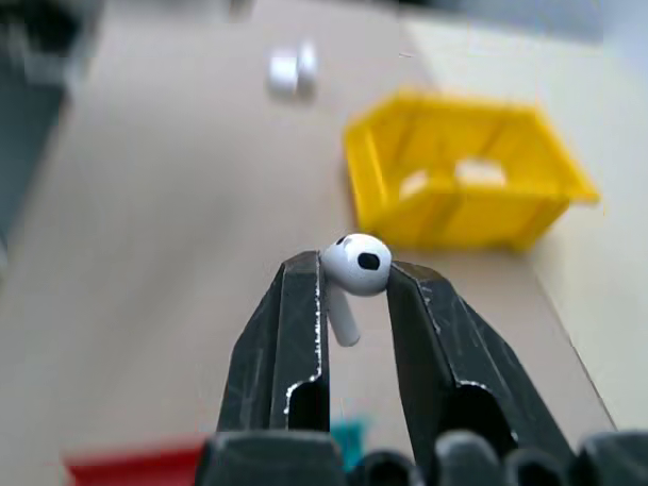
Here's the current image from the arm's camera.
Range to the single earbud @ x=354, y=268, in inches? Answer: Its depth is about 3.6 in.
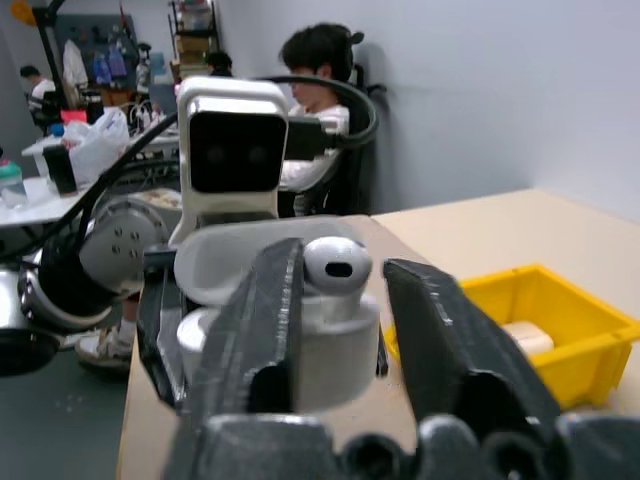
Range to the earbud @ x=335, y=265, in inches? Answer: Its depth is about 3.8 in.
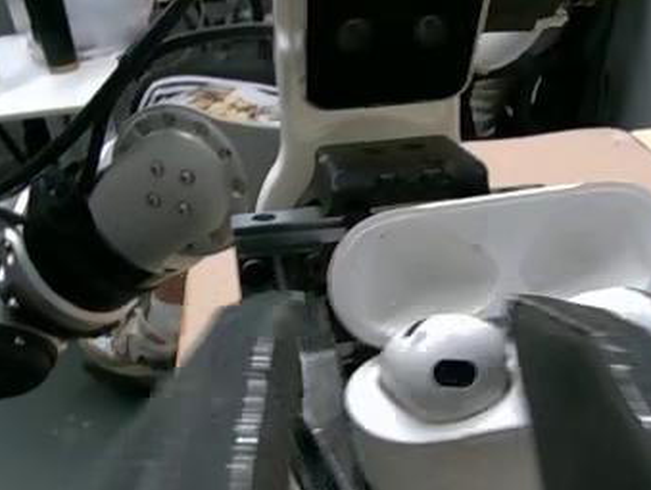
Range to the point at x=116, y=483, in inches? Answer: Its depth is about 2.4 in.
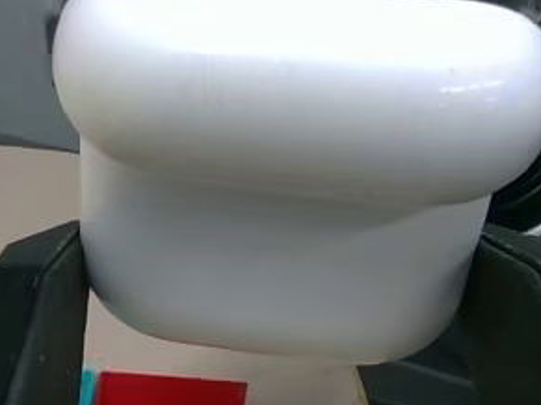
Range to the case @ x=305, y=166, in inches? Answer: Its depth is about 2.9 in.
